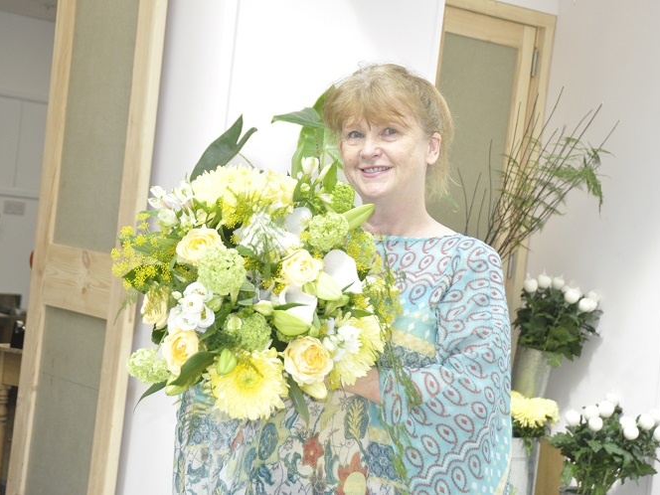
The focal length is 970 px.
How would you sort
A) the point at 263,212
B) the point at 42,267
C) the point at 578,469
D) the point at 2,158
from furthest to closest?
the point at 2,158 > the point at 578,469 > the point at 42,267 > the point at 263,212

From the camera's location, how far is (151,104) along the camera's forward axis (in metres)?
2.54

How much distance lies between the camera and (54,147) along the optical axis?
3071 millimetres

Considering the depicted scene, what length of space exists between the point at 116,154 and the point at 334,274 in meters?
1.47

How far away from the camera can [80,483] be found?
2817mm

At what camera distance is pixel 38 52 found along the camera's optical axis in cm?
912

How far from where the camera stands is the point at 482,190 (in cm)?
495

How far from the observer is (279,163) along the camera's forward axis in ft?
7.80

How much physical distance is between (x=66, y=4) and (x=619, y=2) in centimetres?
281

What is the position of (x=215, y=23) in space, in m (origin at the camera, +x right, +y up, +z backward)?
(-0.28, 0.54, -2.33)

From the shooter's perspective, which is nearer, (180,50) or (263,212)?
(263,212)

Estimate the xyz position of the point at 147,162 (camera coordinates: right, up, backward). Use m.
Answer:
(-0.48, 0.22, -2.57)

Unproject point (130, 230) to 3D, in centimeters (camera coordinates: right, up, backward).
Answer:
(-34, 3, -164)

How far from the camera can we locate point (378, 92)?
1.81 m

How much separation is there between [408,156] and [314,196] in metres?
0.36

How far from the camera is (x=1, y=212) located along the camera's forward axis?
895 cm

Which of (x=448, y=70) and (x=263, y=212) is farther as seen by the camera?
(x=448, y=70)

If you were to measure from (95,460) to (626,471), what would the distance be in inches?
93.2

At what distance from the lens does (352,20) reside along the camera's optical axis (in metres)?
2.46

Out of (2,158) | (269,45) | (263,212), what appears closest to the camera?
(263,212)

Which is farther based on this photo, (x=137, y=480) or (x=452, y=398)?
(x=137, y=480)

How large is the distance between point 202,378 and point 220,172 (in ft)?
1.02

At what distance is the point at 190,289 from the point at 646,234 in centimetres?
347
